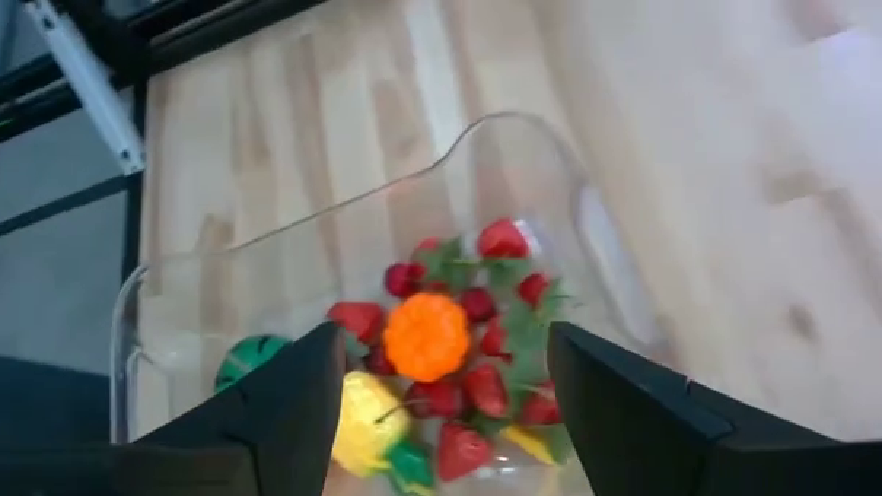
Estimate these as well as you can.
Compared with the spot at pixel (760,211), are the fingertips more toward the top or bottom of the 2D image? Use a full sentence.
The fingertips are closer to the bottom edge than the spot at pixel (760,211).
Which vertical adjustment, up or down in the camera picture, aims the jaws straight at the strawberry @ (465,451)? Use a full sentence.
Judging by the wrist camera, the tool tip reaches alignment with the strawberry @ (465,451) by moving down.
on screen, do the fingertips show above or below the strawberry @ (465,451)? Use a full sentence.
The fingertips appear above the strawberry @ (465,451) in the frame.
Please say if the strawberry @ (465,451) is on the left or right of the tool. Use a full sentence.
The side of the gripper that the strawberry @ (465,451) is on is the right.
